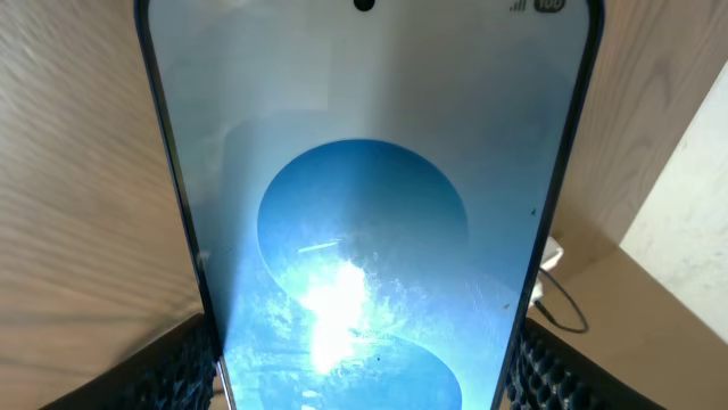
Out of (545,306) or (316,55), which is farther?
(545,306)

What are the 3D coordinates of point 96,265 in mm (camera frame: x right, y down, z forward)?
(-142, 32, 192)

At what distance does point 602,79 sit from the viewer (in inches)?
11.48

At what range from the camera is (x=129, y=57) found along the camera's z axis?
130 mm

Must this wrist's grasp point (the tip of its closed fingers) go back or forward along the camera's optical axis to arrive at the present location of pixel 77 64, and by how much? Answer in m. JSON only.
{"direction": "forward", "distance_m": 0.029}

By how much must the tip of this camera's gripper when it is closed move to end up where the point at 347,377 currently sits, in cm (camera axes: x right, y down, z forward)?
(-0.4, 1.1, 0.1)

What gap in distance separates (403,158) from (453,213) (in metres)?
0.01

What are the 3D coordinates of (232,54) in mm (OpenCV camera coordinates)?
(-23, -26, 62)

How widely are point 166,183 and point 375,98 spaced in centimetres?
14.8

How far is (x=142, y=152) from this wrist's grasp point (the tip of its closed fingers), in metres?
0.13

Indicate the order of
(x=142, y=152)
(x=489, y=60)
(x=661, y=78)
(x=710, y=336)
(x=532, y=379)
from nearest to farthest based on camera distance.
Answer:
1. (x=489, y=60)
2. (x=532, y=379)
3. (x=142, y=152)
4. (x=661, y=78)
5. (x=710, y=336)

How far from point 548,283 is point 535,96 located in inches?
33.91

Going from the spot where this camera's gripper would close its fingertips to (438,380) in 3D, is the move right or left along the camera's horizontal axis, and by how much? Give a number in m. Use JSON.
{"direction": "right", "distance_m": 0.019}

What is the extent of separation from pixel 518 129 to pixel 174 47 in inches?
2.41

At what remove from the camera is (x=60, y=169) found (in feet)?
0.48

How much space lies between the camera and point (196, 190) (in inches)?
2.92

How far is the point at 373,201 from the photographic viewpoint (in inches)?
2.86

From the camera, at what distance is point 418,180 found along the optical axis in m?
0.07

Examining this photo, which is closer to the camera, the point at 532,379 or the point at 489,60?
the point at 489,60

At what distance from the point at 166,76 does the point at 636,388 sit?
0.97 meters

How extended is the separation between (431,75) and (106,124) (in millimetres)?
139

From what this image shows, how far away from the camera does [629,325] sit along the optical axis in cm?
79.3

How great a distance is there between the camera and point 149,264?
0.689ft

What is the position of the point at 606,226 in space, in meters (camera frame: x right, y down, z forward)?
(0.437, 0.038, 0.668)

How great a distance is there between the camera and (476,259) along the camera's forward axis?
0.254ft

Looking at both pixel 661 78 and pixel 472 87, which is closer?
pixel 472 87

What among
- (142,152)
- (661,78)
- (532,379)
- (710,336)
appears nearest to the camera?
(532,379)
